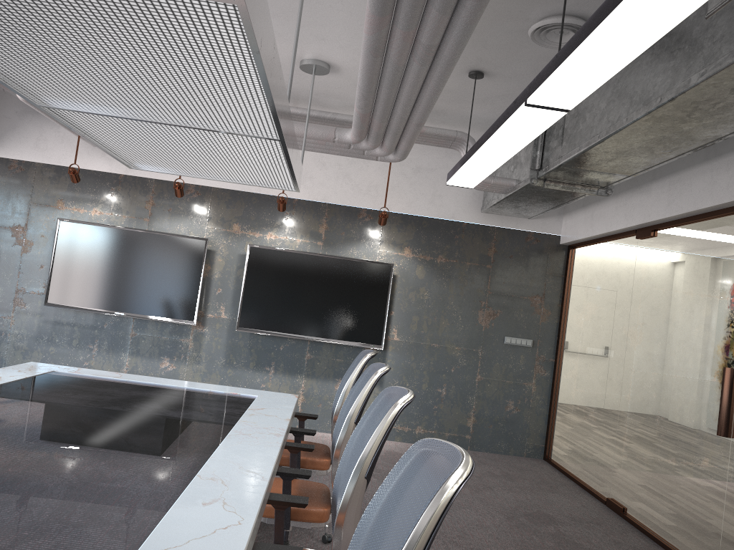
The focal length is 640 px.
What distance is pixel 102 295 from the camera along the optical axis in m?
6.83

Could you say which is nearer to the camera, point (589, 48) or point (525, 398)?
point (589, 48)

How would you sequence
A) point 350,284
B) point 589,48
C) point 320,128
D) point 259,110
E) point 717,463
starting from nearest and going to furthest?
1. point 589,48
2. point 259,110
3. point 717,463
4. point 320,128
5. point 350,284

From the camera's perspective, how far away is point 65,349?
272 inches

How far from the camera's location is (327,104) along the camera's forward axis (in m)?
6.21

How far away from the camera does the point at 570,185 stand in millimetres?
5250

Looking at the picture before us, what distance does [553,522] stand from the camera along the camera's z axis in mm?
4850

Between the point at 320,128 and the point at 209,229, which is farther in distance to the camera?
the point at 209,229

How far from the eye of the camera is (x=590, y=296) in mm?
6503

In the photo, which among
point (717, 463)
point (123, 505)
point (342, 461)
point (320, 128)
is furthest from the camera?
point (320, 128)

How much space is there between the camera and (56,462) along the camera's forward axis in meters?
2.28

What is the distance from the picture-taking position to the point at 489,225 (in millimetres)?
7223

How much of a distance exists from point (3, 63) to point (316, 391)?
16.0ft

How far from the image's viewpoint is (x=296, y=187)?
4966mm

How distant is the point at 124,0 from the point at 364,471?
1704 millimetres

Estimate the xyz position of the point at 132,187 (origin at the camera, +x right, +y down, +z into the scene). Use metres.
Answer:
(-2.59, -0.96, 7.01)

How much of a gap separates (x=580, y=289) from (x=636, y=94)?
349cm

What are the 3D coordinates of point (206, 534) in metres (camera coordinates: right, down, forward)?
(-0.45, 0.73, 1.80)

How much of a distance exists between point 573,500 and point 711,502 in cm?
156

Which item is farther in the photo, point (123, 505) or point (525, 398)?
point (525, 398)

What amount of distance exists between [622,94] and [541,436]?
4465 mm

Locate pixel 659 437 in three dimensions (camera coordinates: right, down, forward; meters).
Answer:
(2.24, 1.24, 4.86)

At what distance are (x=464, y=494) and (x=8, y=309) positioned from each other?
517cm
